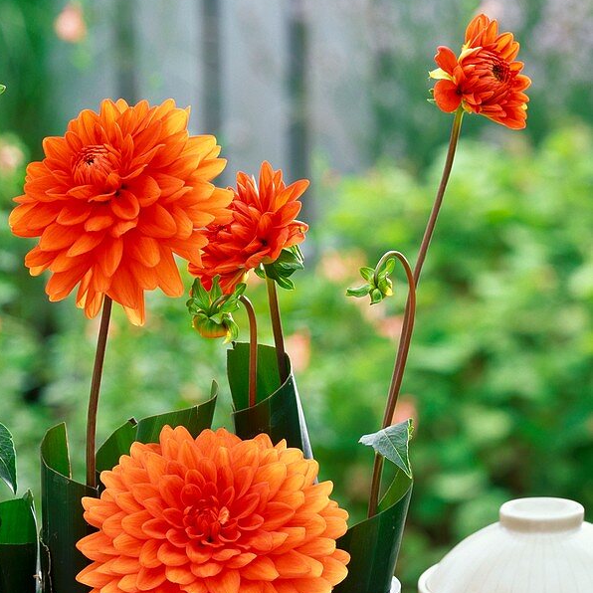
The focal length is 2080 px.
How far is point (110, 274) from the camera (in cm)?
74.0
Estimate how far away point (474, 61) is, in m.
0.784
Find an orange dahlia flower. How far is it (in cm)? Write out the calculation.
Position in the image: (213, 551)
Edges: (80, 573), (342, 533)
Apparent span = sqrt((342 - 80)^2 + (573 - 533)^2) = 265 px
True span: about 9.6 cm
Depth = focal length * true span / apparent span = 2080 * 9.6 / 265 = 75.4 cm
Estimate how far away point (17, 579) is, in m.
0.818
